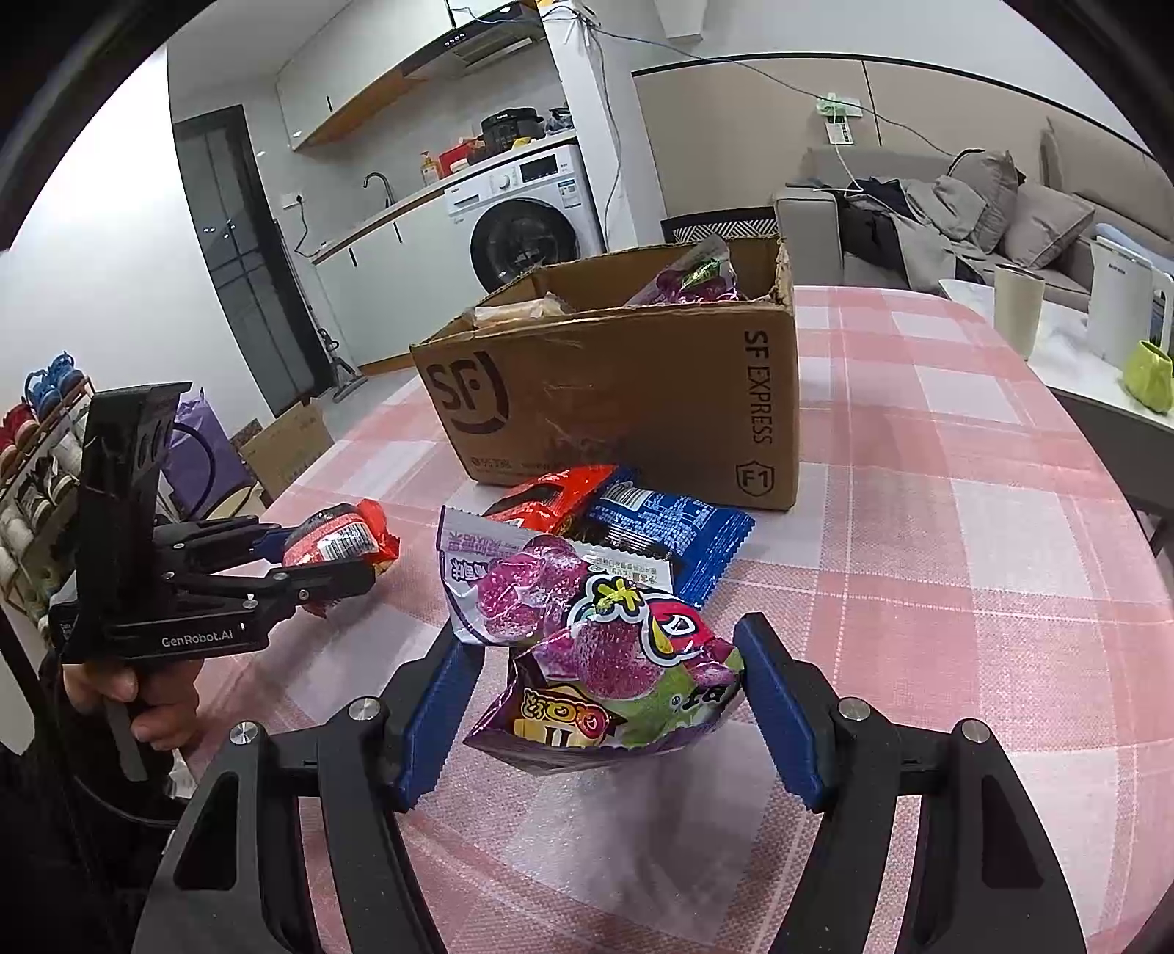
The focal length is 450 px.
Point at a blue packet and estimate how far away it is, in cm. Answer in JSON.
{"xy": [695, 534], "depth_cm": 19.7}
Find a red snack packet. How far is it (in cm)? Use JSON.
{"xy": [544, 505], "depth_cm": 20.8}
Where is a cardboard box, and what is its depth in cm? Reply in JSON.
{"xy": [687, 395], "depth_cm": 20.1}
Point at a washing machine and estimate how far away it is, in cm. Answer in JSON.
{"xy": [527, 213], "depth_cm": 187.8}
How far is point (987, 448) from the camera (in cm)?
22.1
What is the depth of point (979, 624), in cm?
14.3
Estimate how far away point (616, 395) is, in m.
0.216
